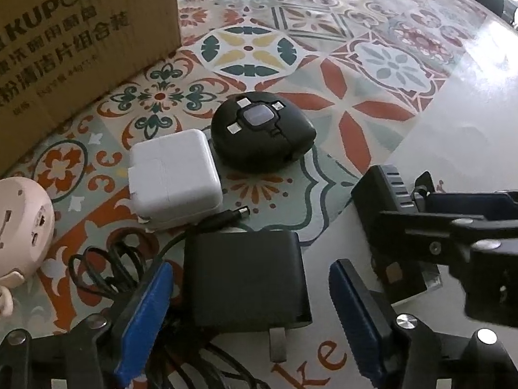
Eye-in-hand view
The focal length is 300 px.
After releasing the bar, which way in the camera image should the wrist move to get to the white charger cube at pixel x=174, y=184, right or left?
left
If a pointer moved straight across the picture from right to left, would it pass the pink round socket before the white charger cube at pixel x=174, y=184?
no
Which direction, left or right, would a camera pan that heads toward the pink round socket?
left
Would it be wrong to deny that the bar is to the right of the black power adapter, from the camera's perspective?
yes
